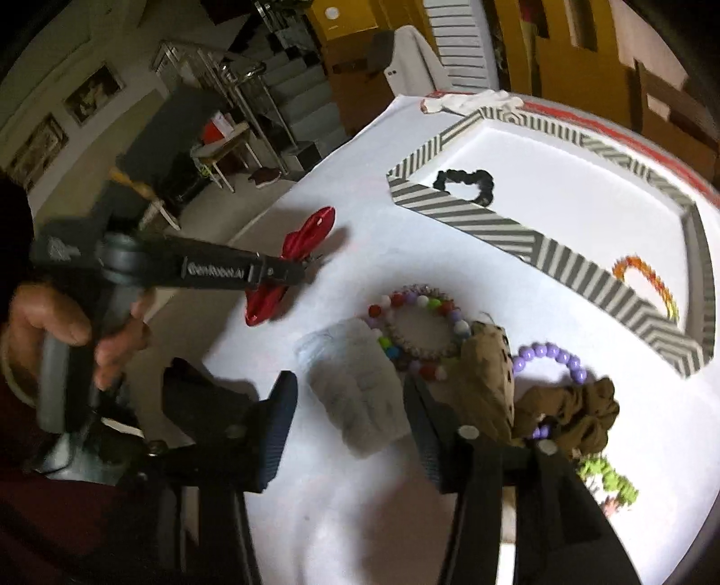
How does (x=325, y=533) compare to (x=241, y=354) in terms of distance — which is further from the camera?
(x=241, y=354)

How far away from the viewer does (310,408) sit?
0.599ft

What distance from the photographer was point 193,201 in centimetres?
274.6

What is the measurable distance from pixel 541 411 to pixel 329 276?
0.194 metres

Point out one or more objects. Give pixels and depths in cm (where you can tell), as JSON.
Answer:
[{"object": "green trinket", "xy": [607, 482]}, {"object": "white fluffy scrunchie", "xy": [355, 396], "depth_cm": 15.2}, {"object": "purple bead bracelet", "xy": [553, 355]}]

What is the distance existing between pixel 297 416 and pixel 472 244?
192 mm

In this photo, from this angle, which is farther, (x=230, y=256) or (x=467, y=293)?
(x=467, y=293)

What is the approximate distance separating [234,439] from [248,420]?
1.1 cm

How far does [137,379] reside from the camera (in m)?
0.270

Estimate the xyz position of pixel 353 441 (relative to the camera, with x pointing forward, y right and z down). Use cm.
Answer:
(14.2, 0.3, 7.5)

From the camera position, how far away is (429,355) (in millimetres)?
171

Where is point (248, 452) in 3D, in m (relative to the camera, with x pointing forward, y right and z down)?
(0.070, -0.030, 0.043)

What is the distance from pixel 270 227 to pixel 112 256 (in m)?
0.254

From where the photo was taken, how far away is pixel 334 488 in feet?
0.482

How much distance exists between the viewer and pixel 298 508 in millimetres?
145

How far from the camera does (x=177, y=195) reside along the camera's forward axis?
2.652 m

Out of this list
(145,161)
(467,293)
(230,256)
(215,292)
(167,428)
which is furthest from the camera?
(215,292)

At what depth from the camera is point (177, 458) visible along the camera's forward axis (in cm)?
6.3
